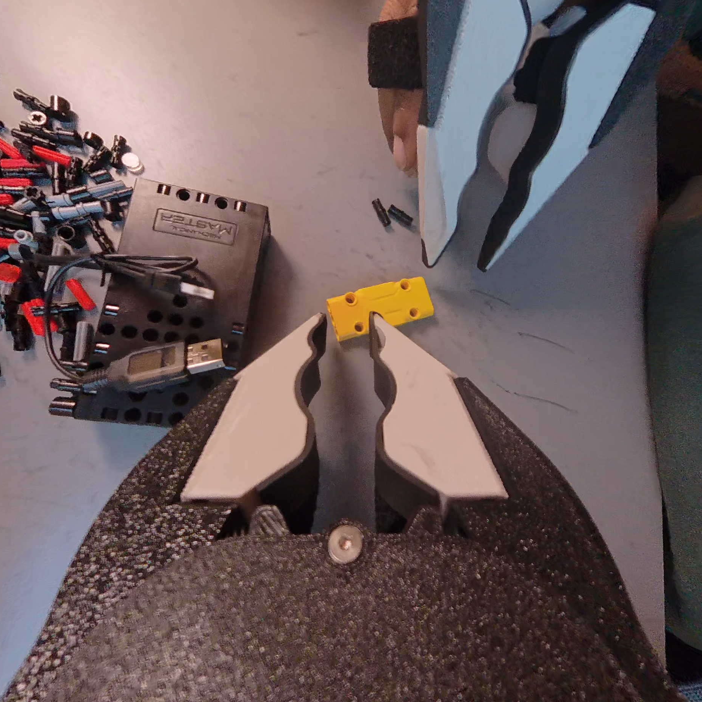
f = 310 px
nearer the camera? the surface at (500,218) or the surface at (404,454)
The surface at (404,454), I think.
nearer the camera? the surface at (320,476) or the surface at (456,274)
The surface at (320,476), I think.
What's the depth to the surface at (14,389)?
Roughly 0.136 metres.
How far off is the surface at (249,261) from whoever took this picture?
Looks like 0.138 metres.
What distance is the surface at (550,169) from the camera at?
0.134 metres from the camera.
